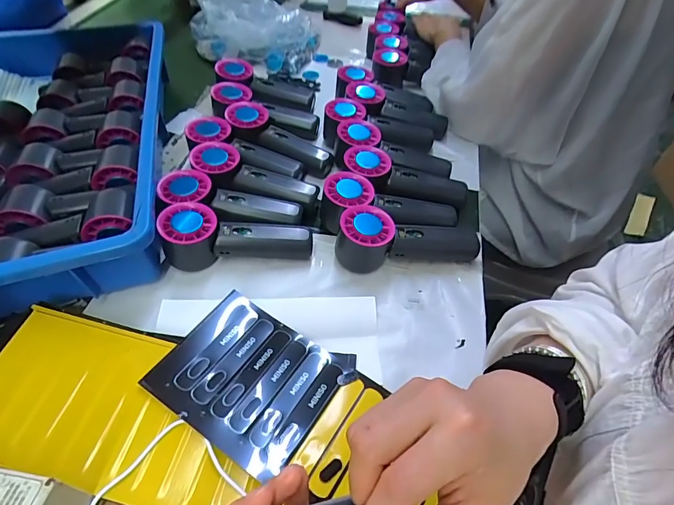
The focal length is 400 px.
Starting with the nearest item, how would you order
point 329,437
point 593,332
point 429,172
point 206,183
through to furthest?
point 593,332 → point 329,437 → point 206,183 → point 429,172

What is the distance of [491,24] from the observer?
534mm

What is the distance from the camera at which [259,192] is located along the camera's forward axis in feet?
1.546

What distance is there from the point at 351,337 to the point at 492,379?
158mm

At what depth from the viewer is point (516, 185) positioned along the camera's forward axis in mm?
650

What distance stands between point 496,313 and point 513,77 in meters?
0.482

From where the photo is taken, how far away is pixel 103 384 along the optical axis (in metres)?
0.322

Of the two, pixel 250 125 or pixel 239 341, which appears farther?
pixel 250 125

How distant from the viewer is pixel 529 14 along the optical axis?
19.58 inches

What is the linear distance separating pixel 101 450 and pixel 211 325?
12.3cm

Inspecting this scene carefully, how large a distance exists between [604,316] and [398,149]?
0.320 m

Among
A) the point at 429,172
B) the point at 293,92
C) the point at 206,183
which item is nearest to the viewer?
the point at 206,183

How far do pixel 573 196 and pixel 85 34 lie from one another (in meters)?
0.835

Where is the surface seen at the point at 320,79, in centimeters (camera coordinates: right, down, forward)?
(-2.9, -30.2, 70.3)

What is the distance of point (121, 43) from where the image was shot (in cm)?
67.8

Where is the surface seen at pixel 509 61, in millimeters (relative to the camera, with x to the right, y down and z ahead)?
(227, -251, 531)

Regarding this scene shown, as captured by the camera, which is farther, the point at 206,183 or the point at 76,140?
the point at 76,140

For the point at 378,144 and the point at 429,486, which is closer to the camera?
the point at 429,486

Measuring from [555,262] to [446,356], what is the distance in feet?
1.400

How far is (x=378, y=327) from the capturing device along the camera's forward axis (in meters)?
0.396

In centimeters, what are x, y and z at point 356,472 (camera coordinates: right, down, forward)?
(0.9, 10.3, 18.8)

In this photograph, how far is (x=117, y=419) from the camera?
314 millimetres

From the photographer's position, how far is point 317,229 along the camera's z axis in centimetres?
48.2
